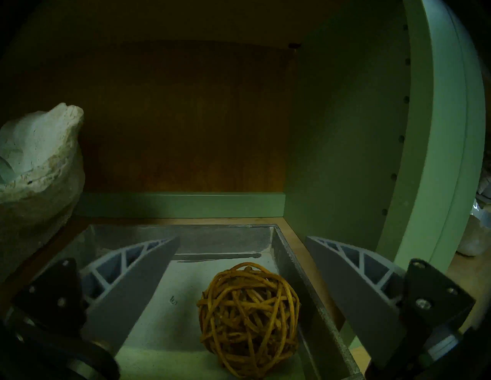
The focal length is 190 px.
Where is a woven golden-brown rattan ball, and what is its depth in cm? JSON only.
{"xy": [249, 308], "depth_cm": 11.2}
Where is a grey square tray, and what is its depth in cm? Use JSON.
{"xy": [162, 347], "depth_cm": 14.0}
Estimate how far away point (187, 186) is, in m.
0.38
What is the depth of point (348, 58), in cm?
18.6
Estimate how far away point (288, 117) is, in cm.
36.5
